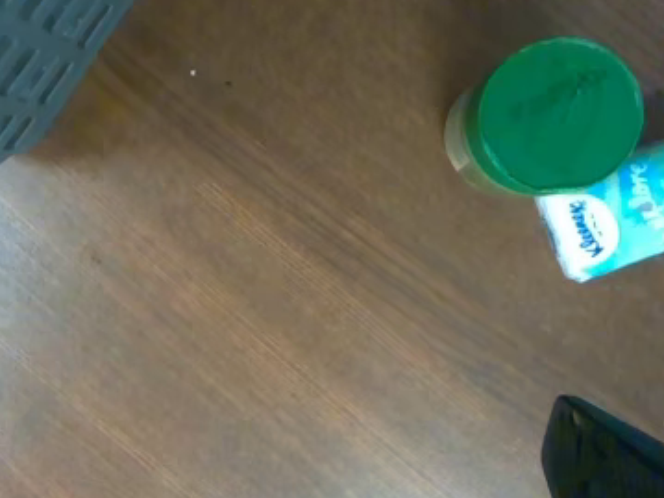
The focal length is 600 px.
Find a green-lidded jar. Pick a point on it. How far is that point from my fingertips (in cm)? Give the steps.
Where the fingertips would meet: pixel (248, 434), depth: about 9.5 cm
Green-lidded jar: pixel (544, 126), depth: about 25.3 cm
Forward = object depth - fingertip depth = 25.3 - 9.5 = 15.8 cm
Right of the fingertips: about 12.3 cm
Down from the fingertips: about -7.4 cm
Distance = sqrt(forward^2 + right^2 + down^2) = sqrt(15.8^2 + 12.3^2 + (-7.4)^2) = 21.3 cm
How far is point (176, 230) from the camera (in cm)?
36.7
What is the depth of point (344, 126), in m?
0.35
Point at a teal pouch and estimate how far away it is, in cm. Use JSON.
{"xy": [648, 211], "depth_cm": 29.8}
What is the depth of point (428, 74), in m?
0.34
